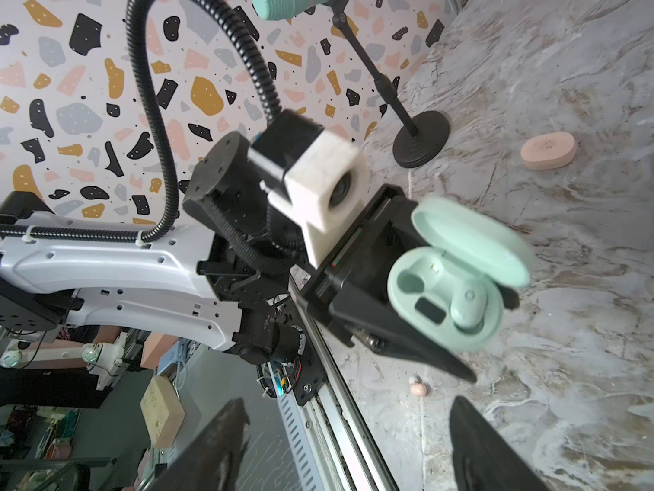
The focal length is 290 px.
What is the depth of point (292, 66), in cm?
62.1
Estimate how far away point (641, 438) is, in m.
0.250
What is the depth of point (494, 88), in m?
0.504
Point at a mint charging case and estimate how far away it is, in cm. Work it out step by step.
Pixel: (475, 250)
Opposite edges: (417, 329), (489, 218)
Span in the image = √((489 − 417)² + (329 − 218)²) = 132 px
Real span ≈ 6.0 cm
Distance from the camera = focal length × real span ÷ span in the image = 290 × 6.0 ÷ 132 = 13.2 cm
